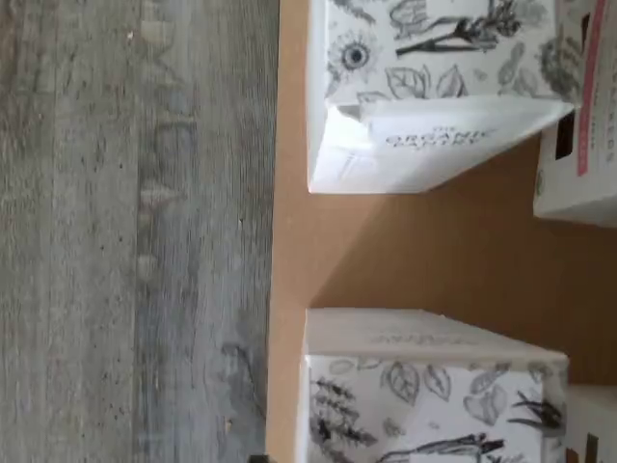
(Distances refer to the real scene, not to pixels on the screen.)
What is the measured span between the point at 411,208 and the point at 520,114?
0.180m

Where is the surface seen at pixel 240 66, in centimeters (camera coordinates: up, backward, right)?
(12.0, -39.7, -5.2)

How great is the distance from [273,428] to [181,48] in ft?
0.831

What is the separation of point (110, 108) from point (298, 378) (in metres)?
0.219

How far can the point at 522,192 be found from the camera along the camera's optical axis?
1.068 feet

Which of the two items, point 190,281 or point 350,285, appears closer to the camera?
point 350,285

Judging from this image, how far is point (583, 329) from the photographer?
322mm

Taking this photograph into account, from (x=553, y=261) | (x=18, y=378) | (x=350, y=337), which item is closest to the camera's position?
(x=350, y=337)

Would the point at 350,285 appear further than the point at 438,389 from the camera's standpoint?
Yes

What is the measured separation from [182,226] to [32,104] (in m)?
0.126

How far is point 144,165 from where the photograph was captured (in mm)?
391

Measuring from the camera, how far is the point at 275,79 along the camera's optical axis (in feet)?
1.307

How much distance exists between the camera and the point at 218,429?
38.9 centimetres

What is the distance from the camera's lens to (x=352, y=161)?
207mm

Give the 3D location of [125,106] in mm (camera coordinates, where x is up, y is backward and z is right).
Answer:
(91, -391, -128)

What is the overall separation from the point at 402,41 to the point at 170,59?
28.9cm

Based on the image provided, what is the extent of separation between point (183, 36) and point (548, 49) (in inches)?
12.14

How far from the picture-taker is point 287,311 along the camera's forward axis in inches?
12.74

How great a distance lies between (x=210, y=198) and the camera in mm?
393

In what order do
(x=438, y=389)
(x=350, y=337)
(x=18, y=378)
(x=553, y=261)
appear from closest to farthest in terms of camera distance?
(x=438, y=389) < (x=350, y=337) < (x=553, y=261) < (x=18, y=378)

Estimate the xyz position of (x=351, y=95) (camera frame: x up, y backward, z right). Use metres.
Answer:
(0.036, -0.142, 0.008)

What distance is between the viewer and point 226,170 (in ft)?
1.294

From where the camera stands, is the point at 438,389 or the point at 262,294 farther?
the point at 262,294
